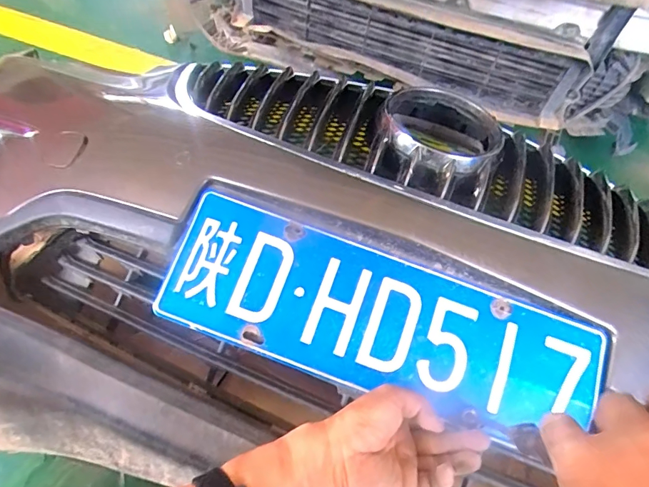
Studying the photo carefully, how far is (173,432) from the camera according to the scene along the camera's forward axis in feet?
1.19

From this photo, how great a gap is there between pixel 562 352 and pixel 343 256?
0.23 metres

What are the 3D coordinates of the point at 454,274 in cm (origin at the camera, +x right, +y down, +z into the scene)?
(13.4, 3.2, 42.6)

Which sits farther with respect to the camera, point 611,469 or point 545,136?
point 545,136

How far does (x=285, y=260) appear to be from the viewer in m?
0.42

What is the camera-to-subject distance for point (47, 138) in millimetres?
528

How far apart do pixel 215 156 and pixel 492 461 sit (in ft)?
1.62

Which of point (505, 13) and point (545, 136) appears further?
point (545, 136)

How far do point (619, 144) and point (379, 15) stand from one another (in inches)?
34.20

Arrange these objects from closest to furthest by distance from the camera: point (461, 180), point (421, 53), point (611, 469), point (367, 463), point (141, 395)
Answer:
point (611, 469) → point (367, 463) → point (141, 395) → point (461, 180) → point (421, 53)

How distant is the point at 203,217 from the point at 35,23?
4.733 feet

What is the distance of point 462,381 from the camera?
0.40m

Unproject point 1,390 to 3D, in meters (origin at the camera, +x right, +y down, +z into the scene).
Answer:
(-0.284, 0.129, 0.363)

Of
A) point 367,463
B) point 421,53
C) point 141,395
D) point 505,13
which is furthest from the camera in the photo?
point 421,53

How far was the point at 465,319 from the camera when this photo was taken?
0.41m

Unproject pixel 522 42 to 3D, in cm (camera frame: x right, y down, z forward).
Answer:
(37.5, -38.1, 78.5)

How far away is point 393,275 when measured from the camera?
1.379 ft

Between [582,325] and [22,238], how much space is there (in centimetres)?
62.3

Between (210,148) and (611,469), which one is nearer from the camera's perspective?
(611,469)

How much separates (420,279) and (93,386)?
0.32m

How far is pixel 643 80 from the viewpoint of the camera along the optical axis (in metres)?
1.02

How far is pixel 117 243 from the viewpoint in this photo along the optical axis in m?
0.51

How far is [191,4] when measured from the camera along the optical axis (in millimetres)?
1346
